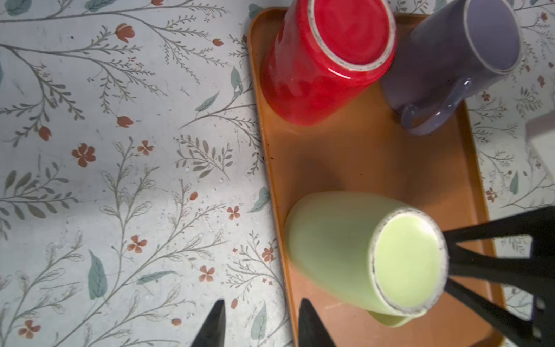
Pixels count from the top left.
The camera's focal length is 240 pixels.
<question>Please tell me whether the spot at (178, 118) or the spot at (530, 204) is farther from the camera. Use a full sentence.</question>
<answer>Of the spot at (178, 118) and the spot at (530, 204), the one farther from the camera is the spot at (530, 204).</answer>
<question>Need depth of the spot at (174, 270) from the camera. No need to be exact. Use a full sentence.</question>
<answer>The distance between the camera and the spot at (174, 270) comes out to 194 millimetres.</answer>
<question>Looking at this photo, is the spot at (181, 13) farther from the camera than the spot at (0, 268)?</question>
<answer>yep</answer>
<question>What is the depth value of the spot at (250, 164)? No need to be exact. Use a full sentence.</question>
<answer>From the lens, the spot at (250, 164) is about 226 millimetres away.</answer>
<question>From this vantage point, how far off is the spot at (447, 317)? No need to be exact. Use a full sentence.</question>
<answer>The estimated depth of the spot at (447, 317) from the camera is 281 millimetres.</answer>
